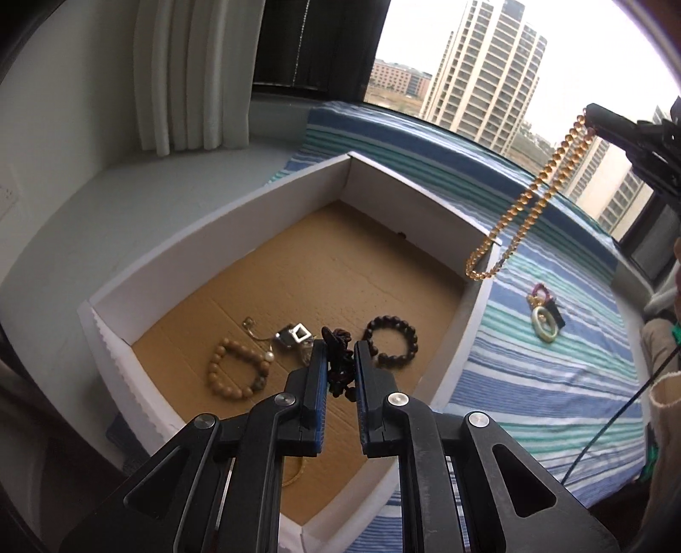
**Question:** the depth at the white box at 221,221?
**Answer:** About 28.0 centimetres.

**Question:** distance camera the spot at 279,223
**Answer:** About 38.8 centimetres.

**Question:** Ranking the spot at 274,62 and the striped cloth at 553,383 by distance from the camera, which comes out farther?
**Answer:** The spot at 274,62.

**Question:** Please report the distance between the lens and the spot at 399,372.
**Answer:** About 30.2 centimetres.

